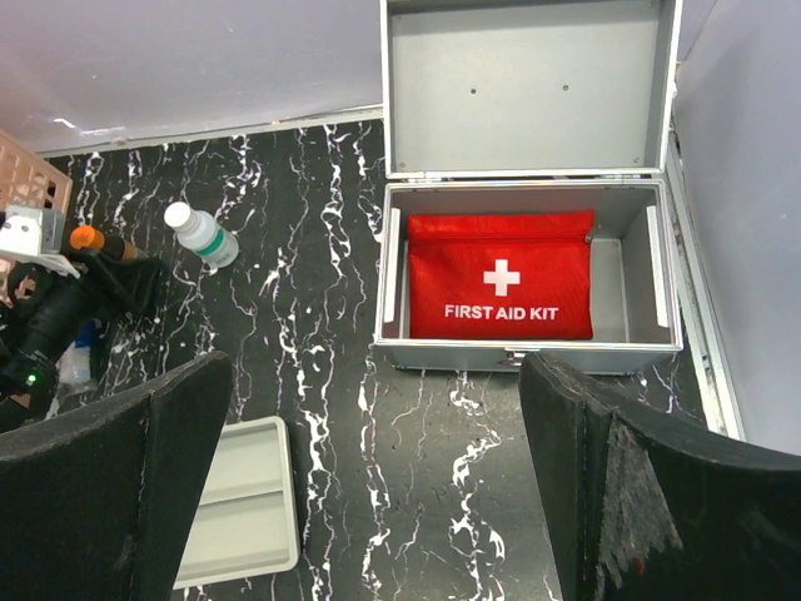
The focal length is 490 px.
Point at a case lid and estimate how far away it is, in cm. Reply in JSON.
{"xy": [516, 88], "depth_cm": 46.5}
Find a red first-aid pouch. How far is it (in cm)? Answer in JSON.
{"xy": [493, 276], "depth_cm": 50.1}
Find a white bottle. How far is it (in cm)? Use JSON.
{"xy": [198, 232], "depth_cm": 53.5}
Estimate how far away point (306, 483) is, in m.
0.511
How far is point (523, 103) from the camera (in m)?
0.468
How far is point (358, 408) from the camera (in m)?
0.528
